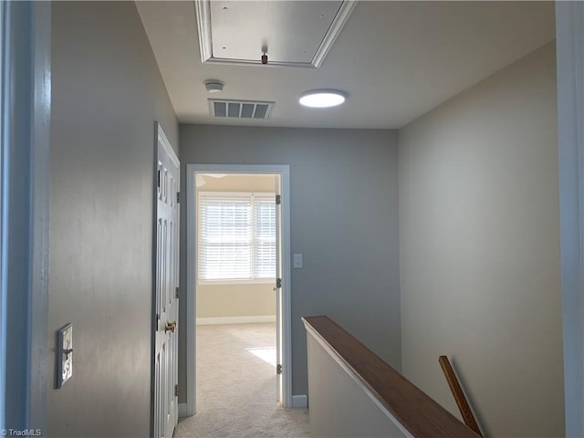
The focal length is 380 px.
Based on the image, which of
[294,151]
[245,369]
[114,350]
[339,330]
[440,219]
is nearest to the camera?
[114,350]

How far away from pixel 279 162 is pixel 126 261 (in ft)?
7.04

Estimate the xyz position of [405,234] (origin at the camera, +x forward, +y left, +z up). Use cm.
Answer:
(346, -102, -14)

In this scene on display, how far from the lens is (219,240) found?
6391 mm

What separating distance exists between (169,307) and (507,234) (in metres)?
2.15

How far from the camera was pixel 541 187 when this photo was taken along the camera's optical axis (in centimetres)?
196

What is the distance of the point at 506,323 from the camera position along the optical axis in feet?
7.21

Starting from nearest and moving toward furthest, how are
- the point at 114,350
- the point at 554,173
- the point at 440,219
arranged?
the point at 114,350, the point at 554,173, the point at 440,219

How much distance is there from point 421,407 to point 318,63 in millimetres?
1691

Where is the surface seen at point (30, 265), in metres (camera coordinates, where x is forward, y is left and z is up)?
(0.55, 0.37, -0.07)

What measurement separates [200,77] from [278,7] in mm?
908

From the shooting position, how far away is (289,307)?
10.9 feet

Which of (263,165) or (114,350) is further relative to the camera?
(263,165)

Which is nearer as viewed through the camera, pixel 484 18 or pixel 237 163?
pixel 484 18

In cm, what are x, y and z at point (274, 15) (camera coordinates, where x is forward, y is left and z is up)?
(156, 7, 83)

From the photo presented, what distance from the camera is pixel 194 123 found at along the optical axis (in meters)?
3.27

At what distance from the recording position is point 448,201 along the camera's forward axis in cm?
280

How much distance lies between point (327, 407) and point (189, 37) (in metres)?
2.02

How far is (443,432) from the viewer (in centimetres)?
107

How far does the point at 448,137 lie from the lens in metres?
2.78

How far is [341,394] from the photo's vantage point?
183 centimetres

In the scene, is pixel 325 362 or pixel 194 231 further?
pixel 194 231

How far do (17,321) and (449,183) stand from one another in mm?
2744
